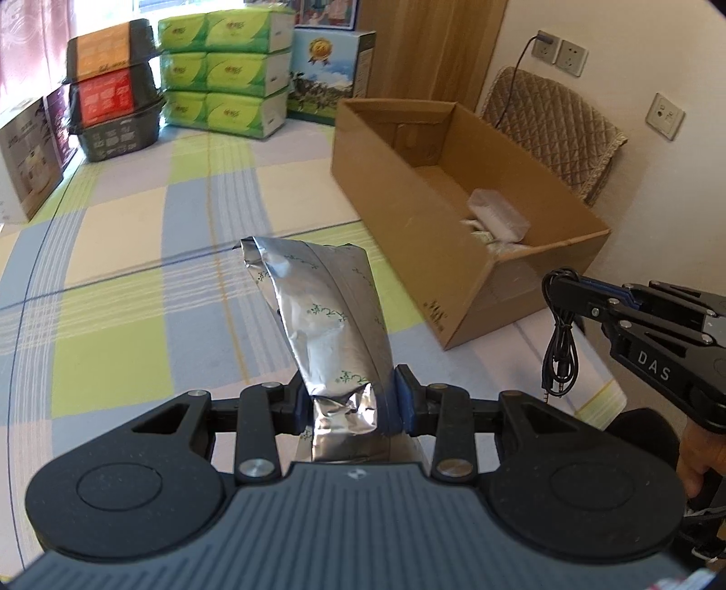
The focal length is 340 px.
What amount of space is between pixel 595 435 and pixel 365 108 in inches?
19.12

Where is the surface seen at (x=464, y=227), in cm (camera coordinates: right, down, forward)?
(8.6, -4.9, 25.8)

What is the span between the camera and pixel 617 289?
0.546 feet

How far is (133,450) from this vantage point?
56 millimetres

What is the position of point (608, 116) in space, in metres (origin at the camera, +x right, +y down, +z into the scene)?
(0.620, -0.423, 0.578)

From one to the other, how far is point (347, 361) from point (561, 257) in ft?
0.890

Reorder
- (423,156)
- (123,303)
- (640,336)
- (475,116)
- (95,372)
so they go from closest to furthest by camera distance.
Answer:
(640,336) → (95,372) → (123,303) → (475,116) → (423,156)

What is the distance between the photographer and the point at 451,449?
6.7cm

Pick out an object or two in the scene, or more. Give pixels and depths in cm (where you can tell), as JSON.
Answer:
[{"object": "silver foil bag", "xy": [326, 312], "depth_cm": 12.6}, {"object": "open cardboard box", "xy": [404, 204], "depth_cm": 33.5}, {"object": "coiled black cable", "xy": [561, 345]}]

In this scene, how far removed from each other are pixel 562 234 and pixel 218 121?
0.616 meters

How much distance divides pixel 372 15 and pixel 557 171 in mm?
594

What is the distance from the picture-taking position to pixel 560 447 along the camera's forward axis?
0.195 feet

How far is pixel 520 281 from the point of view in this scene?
0.922ft

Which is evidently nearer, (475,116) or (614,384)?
(614,384)

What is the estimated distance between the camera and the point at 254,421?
0.256ft

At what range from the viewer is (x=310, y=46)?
0.521 meters

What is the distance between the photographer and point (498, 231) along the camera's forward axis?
442 millimetres

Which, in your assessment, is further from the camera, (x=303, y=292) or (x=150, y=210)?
(x=150, y=210)
